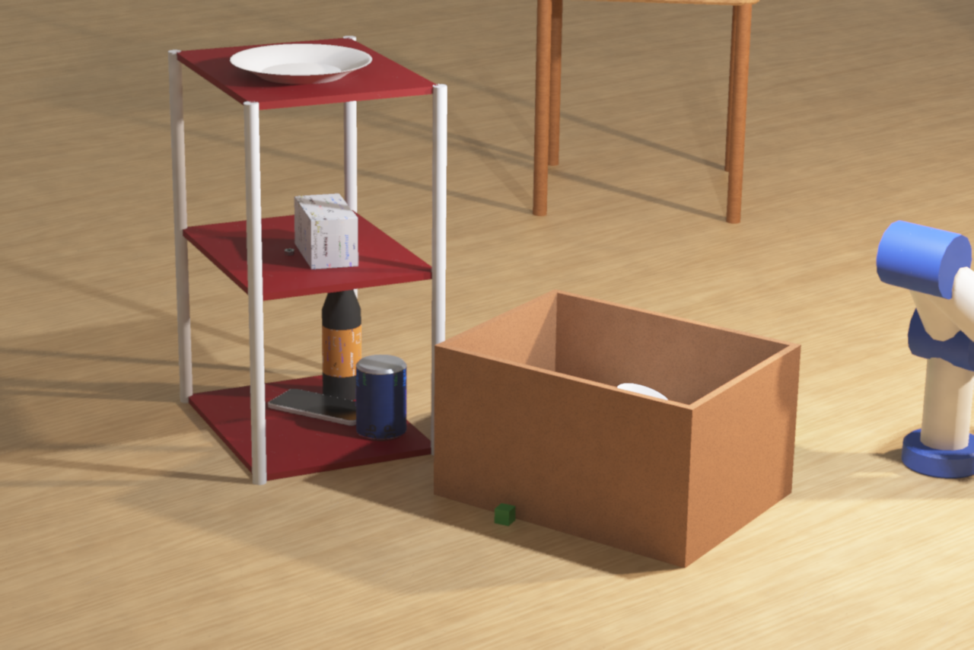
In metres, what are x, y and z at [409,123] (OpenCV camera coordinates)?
(-0.178, -0.458, 5.044)

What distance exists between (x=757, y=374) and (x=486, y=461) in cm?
38.5

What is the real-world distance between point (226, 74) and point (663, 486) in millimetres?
844

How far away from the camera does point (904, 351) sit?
11.973ft

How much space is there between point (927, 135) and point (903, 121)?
129mm

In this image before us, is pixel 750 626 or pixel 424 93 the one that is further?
pixel 424 93

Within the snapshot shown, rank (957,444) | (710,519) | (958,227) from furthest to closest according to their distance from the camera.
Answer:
1. (958,227)
2. (957,444)
3. (710,519)

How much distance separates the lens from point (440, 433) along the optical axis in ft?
9.957

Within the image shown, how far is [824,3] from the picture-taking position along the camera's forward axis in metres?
6.454

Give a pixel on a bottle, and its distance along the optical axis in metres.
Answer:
(341, 343), 3.341 metres

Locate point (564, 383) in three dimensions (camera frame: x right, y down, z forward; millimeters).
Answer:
(102, 77, 2891)

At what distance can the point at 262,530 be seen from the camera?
295.4 cm

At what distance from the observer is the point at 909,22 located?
6209 millimetres

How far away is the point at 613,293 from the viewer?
391.3 centimetres

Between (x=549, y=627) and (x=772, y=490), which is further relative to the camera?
(x=772, y=490)

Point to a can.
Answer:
(380, 397)

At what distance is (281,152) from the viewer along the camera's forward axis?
4.789m

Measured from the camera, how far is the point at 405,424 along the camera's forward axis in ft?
10.647

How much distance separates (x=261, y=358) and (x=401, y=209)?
1388 millimetres
